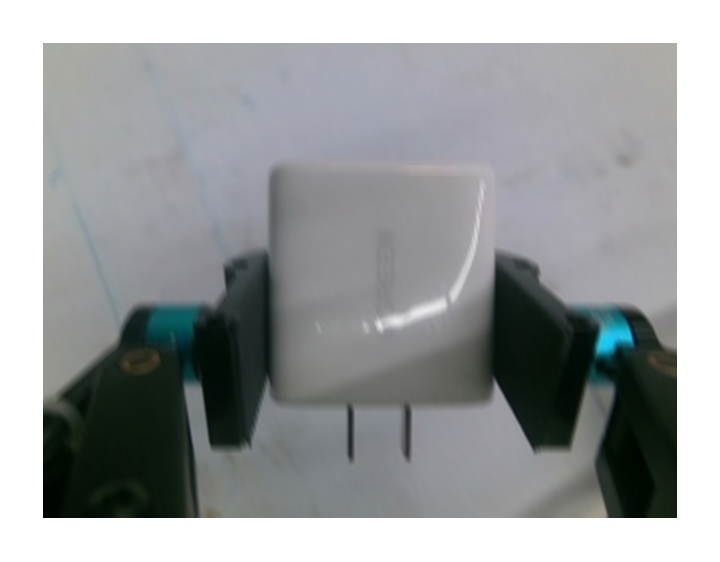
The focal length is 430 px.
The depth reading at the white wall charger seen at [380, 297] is nine centimetres.
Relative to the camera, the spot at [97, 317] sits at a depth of seventeen centimetres.
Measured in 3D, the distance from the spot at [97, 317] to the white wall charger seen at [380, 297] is fourteen centimetres.
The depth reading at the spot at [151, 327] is eight centimetres.
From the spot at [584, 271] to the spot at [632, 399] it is fourteen centimetres.
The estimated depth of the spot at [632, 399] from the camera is seven centimetres.
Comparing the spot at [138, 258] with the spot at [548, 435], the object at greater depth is the spot at [138, 258].
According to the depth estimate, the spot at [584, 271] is nineteen centimetres from the camera.
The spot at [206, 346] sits seven centimetres from the camera.
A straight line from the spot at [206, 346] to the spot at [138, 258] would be thirteen centimetres long.
